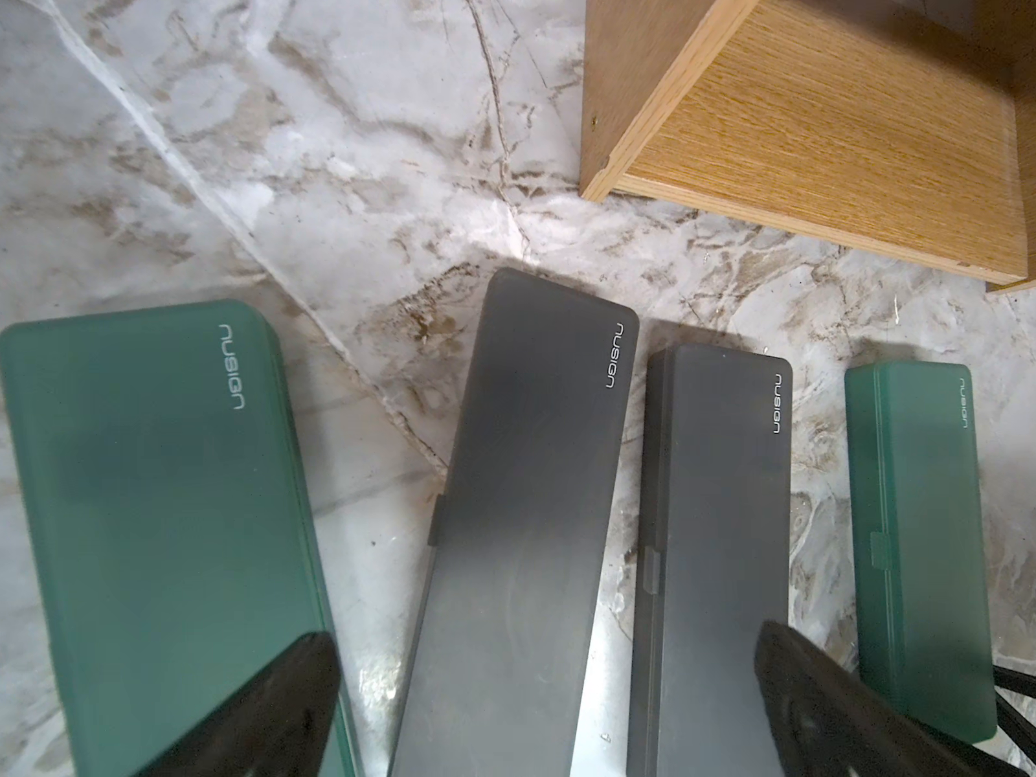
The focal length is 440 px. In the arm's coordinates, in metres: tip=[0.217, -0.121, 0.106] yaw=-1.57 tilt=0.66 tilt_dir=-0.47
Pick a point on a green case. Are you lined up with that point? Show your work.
Green case: at (924, 624)
Going straight down, the gripper lands at: (483, 568)
Offset right in the picture: about 0.234 m
Offset up in the picture: about -0.045 m
Picture right, in the arm's axes = (cos(yaw), sin(yaw)) = (cos(-1.57), sin(-1.57)) = (0.001, -1.000)
Picture up, in the arm's axes = (-sin(yaw), cos(yaw)) = (1.000, 0.001)
Move = offset right * picture right + offset up * picture up = 0.234 * (0.001, -1.000) + (-0.045) * (1.000, 0.001) = (-0.045, -0.234) m
Target = tip + move = (0.217, -0.121) + (-0.045, -0.234) = (0.172, -0.355) m
Length of the move = sqrt((-0.045)^2 + (-0.234)^2) = 0.238 m
Lined up (within 0.02 m)? 0.238 >= 0.02, so no
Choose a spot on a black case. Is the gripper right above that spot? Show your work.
Black case: at (717, 449)
Going straight down, the gripper lands at: (483, 568)
Offset right in the picture: about 0.107 m
Offset up in the picture: about 0.041 m
Picture right, in the arm's axes = (cos(yaw), sin(yaw)) = (cos(-1.57), sin(-1.57)) = (0.001, -1.000)
Picture up, in the arm's axes = (-sin(yaw), cos(yaw)) = (1.000, 0.001)
Move = offset right * picture right + offset up * picture up = 0.107 * (0.001, -1.000) + 0.041 * (1.000, 0.001) = (0.041, -0.107) m
Target = tip + move = (0.217, -0.121) + (0.041, -0.107) = (0.258, -0.228) m
Length of the move = sqrt(0.041^2 + (-0.107)^2) = 0.115 m
Lined up (within 0.02 m)? 0.115 >= 0.02, so no
